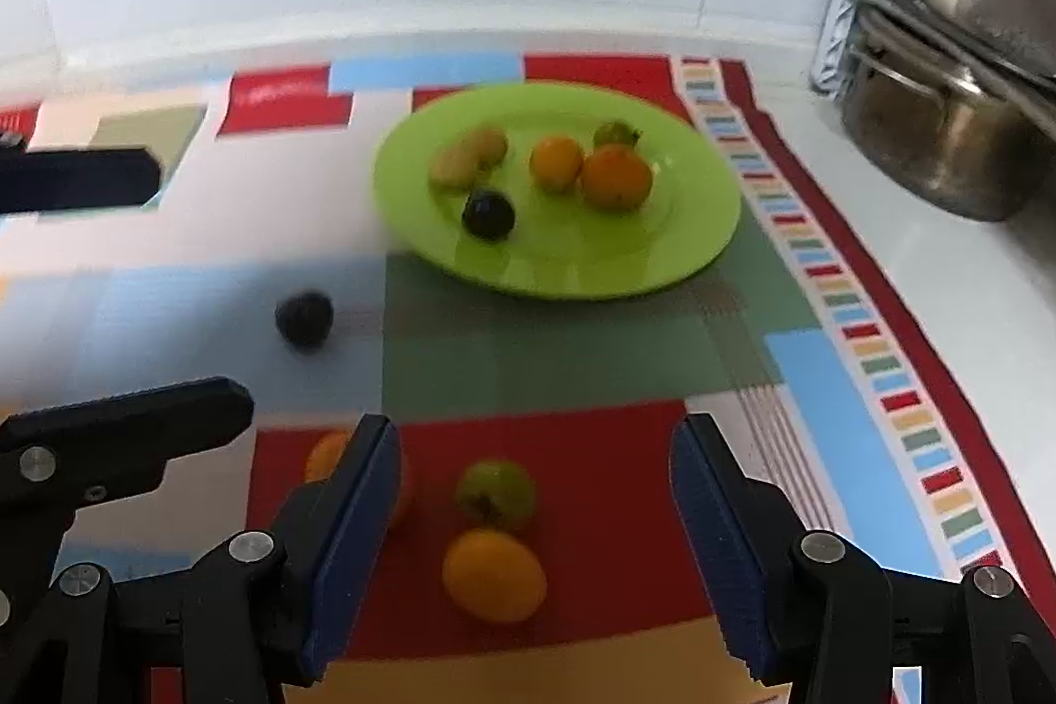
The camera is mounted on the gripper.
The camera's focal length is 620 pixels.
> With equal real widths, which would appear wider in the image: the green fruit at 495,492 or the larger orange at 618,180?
The green fruit
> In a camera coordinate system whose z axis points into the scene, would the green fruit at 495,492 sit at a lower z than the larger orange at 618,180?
Yes
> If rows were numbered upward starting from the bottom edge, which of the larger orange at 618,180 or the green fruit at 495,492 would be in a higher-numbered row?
The larger orange
